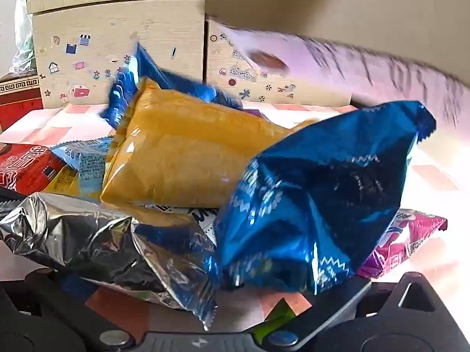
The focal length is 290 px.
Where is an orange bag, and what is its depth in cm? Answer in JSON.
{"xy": [180, 150], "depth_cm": 13.9}
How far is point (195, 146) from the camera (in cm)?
14.0
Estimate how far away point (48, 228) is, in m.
0.089
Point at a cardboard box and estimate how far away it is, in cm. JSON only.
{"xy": [16, 93], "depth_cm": 53.8}
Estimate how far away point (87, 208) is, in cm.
9.2
